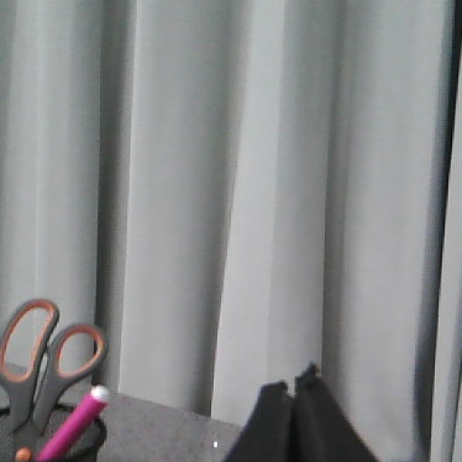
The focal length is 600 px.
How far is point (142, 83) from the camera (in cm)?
63.4
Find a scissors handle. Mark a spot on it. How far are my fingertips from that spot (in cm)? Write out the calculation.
Where the fingertips would meet: at (299, 425), depth ≈ 11.7 cm
Scissors handle: at (57, 379), depth ≈ 45.7 cm
Ahead = object depth - fingertip depth = 45.7 - 11.7 = 34.0 cm
Right of the fingertips ≈ -18.0 cm
Down from the fingertips ≈ 5.7 cm
Distance = √(ahead² + right² + down²) = √(34.0² + (-18.0)² + 5.7²) = 38.9 cm
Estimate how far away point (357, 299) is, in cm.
65.7
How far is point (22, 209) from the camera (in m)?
0.756
